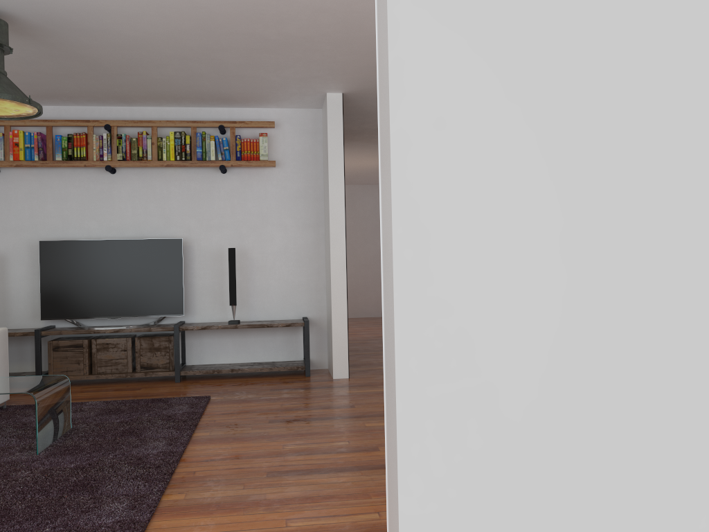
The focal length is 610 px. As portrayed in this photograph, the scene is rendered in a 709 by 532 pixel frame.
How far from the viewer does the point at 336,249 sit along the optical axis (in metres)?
5.39

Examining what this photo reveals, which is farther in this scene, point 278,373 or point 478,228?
point 278,373

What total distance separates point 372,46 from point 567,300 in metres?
3.65

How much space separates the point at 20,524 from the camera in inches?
93.4

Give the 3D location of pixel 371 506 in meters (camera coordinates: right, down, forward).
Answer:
(0.07, 0.99, 2.52)

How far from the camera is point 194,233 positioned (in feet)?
18.9

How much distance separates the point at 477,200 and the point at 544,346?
10.0 inches

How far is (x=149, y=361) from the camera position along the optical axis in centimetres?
543

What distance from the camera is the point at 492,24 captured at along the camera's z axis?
960 mm

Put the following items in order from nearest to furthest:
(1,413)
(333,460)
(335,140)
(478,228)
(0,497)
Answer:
(478,228), (0,497), (333,460), (1,413), (335,140)

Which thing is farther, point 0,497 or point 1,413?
point 1,413

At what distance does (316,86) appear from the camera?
204 inches

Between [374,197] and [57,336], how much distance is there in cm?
704

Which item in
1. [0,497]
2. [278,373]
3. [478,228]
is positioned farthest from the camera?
[278,373]

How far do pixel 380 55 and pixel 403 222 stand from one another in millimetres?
287

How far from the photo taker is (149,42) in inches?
161

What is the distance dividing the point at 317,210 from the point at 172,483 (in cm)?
345

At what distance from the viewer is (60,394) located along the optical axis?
3.64 m

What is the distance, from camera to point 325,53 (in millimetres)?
4382

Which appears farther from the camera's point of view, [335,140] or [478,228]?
[335,140]

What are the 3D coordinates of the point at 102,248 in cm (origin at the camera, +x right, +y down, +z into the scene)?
(-224, -16, 547)

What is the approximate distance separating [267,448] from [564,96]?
2.82 metres

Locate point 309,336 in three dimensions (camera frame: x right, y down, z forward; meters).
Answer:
(-0.41, 0.63, 5.52)
